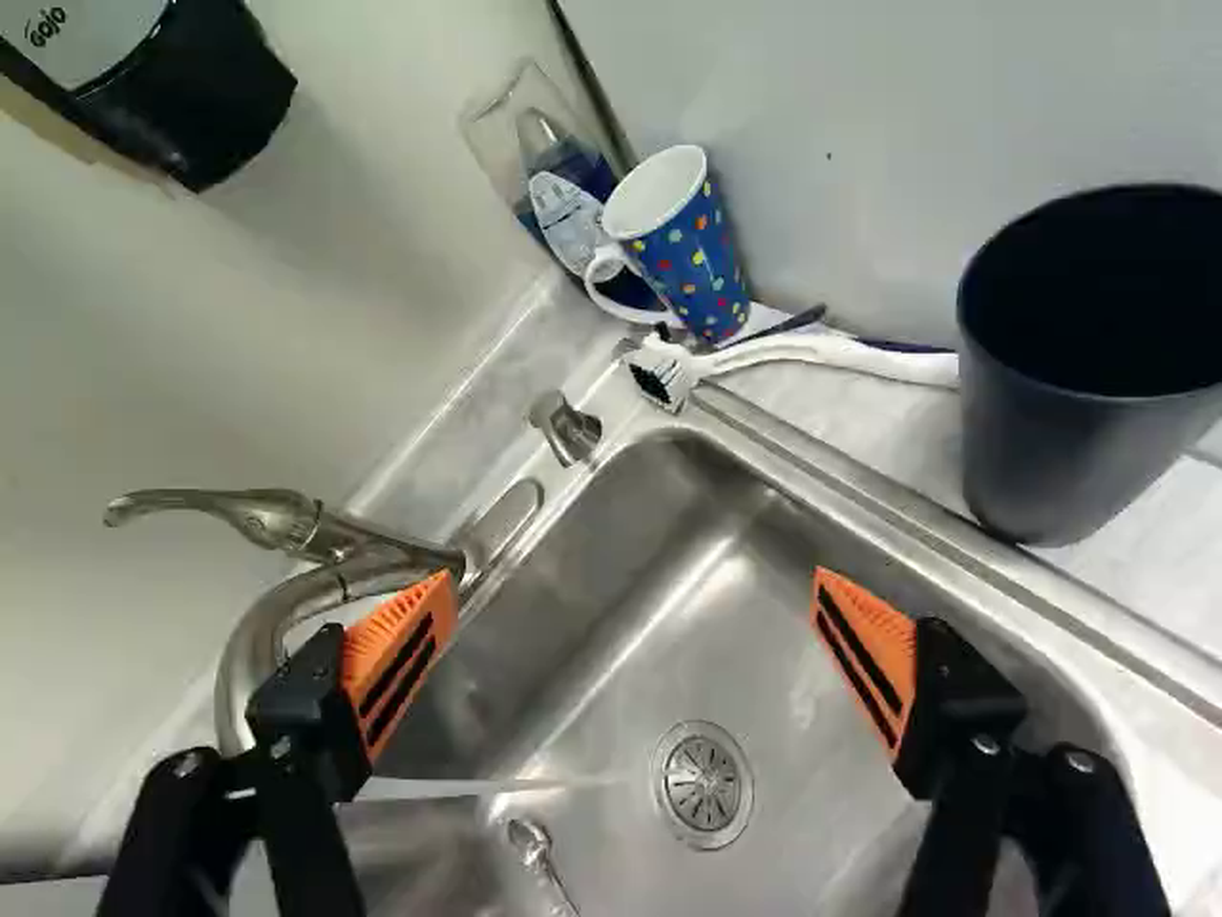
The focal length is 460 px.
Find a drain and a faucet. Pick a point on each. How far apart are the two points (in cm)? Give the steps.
Drain: at (701, 778), depth ≈ 48.9 cm
Faucet: at (569, 430), depth ≈ 44.8 cm
Difference in the image plane ≈ 39.3 cm
Depth difference = 48.9 − 44.8 = 4.1 cm
Straight-line distance = √(difference in the image plane² + depth difference²) = √(39.3² + 4.1²) = 39.5 cm
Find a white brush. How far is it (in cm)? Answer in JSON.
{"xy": [663, 371], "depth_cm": 39.0}
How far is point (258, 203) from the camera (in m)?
0.323
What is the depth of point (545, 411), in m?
0.432
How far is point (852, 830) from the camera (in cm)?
40.8
